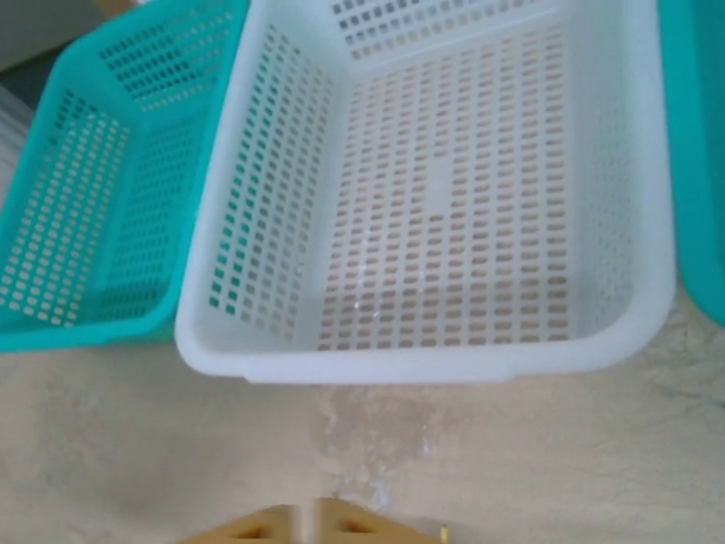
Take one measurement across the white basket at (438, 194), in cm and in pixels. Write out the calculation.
True span ≈ 26.9 cm
Opposite edges: (204, 191), (670, 191)
Span in the image = 670 - 204 = 466 px
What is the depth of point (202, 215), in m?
0.369
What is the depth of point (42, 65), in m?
2.865
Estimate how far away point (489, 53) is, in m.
0.425
